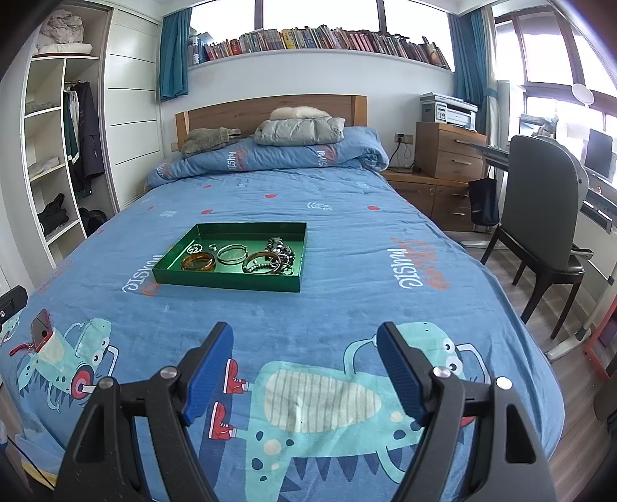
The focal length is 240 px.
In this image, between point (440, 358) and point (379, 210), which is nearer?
point (440, 358)

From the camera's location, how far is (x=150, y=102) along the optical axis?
1379 mm

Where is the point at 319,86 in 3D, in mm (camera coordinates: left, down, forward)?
(-107, -1359, 1492)

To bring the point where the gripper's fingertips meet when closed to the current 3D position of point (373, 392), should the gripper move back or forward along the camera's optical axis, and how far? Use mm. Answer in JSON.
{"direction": "forward", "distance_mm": 113}

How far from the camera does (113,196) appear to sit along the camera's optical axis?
1219 mm

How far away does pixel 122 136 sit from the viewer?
1157mm

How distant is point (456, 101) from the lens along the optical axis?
1.220 m

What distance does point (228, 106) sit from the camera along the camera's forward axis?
1.530 metres

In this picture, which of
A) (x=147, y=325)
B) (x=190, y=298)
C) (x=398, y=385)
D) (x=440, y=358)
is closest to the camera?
(x=398, y=385)

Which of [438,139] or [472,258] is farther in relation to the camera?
[438,139]

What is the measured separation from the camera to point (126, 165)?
128.2 centimetres

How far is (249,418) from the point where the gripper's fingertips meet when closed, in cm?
18.1

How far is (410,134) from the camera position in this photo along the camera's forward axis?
5.451 ft

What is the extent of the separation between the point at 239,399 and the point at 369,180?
44.96 inches

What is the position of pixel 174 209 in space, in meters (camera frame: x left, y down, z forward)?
(0.524, -0.203, 0.830)

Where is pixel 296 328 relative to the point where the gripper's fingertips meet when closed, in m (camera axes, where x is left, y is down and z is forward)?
(0.014, 0.062, 0.204)

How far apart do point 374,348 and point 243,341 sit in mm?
180

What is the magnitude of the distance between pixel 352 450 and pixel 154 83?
252.0cm

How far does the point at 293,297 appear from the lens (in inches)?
15.31

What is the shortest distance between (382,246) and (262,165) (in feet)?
3.432

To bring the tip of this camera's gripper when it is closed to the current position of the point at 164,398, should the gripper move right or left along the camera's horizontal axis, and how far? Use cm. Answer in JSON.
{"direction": "left", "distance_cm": 4.7}

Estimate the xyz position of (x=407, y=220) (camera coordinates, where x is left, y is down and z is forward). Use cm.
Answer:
(-31.6, -12.2, 67.7)

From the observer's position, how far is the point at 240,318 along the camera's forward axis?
0.347 m

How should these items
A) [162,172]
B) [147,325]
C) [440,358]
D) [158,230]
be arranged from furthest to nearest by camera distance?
1. [162,172]
2. [158,230]
3. [147,325]
4. [440,358]

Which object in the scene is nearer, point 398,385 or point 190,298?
point 398,385

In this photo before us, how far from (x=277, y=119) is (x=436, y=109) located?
1172 millimetres

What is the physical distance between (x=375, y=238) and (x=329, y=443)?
18.37 inches
